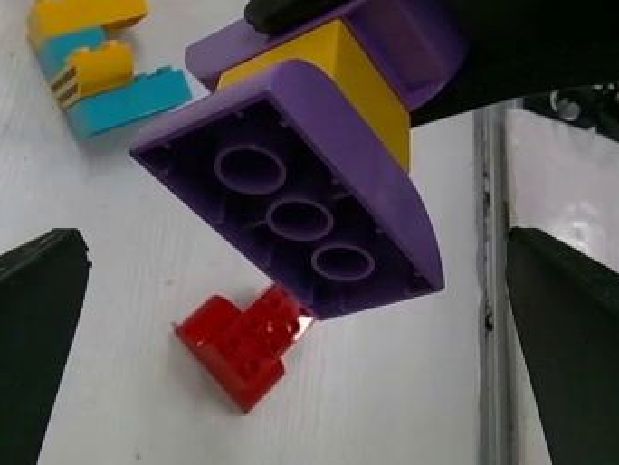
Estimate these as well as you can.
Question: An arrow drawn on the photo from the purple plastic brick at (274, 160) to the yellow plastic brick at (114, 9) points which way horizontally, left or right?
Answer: left

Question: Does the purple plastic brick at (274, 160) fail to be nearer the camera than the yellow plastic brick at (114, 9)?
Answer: no

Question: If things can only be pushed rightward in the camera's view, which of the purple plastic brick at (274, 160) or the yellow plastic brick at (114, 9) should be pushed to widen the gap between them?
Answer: the purple plastic brick

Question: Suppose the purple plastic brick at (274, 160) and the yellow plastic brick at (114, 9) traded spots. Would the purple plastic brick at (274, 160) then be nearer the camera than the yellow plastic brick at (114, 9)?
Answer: no

